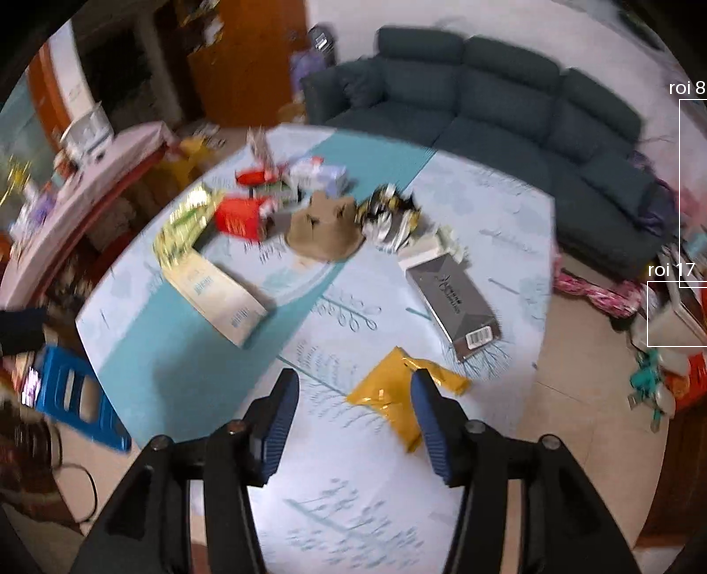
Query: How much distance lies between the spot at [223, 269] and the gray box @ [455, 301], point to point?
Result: roughly 287 millimeters
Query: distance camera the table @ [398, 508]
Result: roughly 183 millimeters
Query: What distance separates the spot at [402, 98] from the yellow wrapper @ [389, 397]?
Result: roughly 1762 millimeters
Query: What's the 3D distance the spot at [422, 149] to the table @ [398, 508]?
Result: roughly 567 millimeters
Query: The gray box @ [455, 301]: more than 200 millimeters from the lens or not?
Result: yes
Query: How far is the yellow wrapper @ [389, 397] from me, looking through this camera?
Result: roughly 223 millimeters
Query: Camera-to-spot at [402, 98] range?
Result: roughly 1310 millimeters
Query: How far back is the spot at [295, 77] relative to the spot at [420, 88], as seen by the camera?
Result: roughly 261 millimeters
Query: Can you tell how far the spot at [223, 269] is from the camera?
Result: roughly 328 millimeters
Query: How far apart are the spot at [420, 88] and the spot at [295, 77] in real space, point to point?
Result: roughly 985 millimeters
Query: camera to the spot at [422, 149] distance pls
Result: roughly 462 millimeters
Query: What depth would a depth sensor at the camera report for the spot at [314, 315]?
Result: roughly 285 millimeters
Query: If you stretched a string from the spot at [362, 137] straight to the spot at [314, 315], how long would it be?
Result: roughly 429 millimeters
